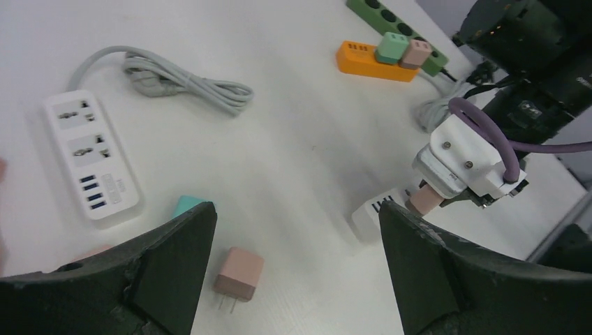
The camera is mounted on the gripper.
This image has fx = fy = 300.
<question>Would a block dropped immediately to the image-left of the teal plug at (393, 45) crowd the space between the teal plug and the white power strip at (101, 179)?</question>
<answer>yes</answer>
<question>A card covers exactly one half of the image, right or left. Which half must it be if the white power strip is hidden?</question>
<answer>left</answer>
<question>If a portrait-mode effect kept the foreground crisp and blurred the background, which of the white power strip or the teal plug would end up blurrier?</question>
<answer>the teal plug</answer>
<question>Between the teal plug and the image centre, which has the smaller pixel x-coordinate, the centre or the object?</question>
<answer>the centre</answer>
